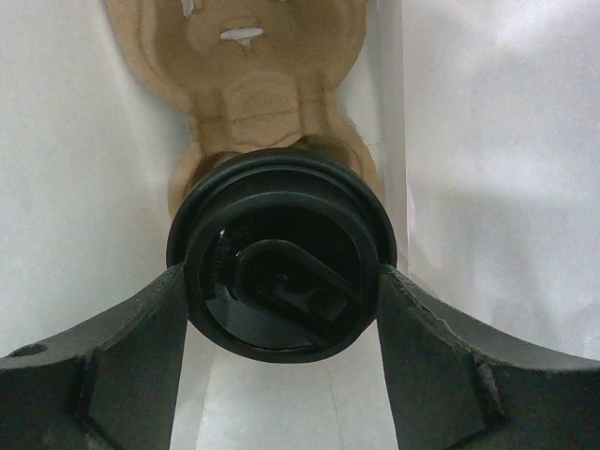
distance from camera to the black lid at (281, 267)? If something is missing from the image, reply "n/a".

Around 143 mm

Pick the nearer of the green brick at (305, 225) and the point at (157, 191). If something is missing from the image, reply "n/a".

n/a

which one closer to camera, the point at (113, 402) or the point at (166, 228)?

The point at (113, 402)

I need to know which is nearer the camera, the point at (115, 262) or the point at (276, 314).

The point at (276, 314)

